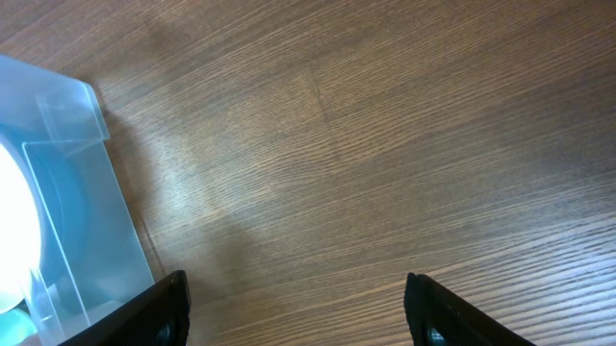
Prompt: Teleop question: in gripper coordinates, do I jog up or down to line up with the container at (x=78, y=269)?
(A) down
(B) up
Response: (A) down

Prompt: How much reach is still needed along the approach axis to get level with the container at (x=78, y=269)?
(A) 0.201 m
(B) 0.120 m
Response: (B) 0.120 m

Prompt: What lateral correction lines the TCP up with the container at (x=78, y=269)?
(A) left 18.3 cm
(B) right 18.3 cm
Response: (A) left 18.3 cm

